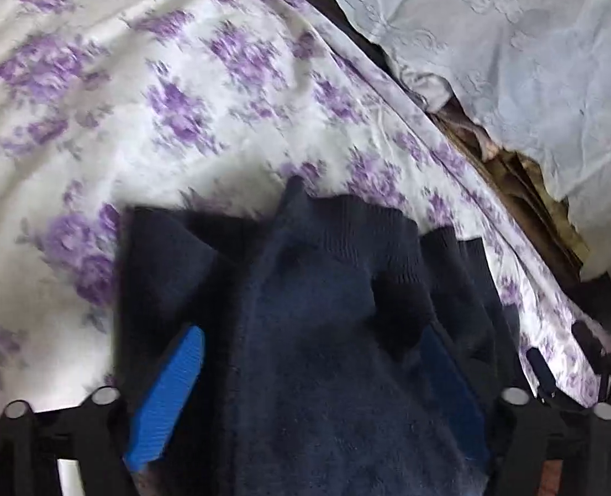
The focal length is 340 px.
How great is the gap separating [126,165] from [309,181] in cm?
13.8

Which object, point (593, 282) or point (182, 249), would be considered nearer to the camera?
point (182, 249)

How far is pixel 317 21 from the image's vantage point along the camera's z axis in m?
0.319

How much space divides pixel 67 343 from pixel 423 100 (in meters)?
0.530

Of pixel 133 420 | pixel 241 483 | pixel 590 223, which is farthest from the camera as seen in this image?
pixel 590 223

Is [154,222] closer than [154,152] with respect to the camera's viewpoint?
Yes

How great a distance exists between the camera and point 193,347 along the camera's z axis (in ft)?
0.339

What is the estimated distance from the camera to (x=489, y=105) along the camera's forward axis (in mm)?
438

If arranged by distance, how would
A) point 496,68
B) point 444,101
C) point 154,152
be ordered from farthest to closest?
1. point 444,101
2. point 496,68
3. point 154,152

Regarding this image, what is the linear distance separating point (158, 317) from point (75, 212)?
5.4 centimetres

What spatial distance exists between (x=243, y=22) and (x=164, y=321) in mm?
256

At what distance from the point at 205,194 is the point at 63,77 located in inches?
4.21

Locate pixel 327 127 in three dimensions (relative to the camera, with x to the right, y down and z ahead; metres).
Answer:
(0.018, -0.102, 0.275)

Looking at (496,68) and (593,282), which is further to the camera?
(593,282)

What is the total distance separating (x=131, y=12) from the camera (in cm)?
17.1

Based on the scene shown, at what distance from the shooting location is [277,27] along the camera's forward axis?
0.922 ft

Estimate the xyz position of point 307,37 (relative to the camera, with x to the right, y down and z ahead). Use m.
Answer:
(0.002, -0.215, 0.301)

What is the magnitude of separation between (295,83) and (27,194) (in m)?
0.229

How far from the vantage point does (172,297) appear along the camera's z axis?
0.128 m

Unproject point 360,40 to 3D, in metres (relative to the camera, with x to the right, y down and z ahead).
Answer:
(0.080, -0.306, 0.428)

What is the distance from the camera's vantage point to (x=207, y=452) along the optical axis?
0.111 m

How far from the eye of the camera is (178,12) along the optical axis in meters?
0.195

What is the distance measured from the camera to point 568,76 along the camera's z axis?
0.361m
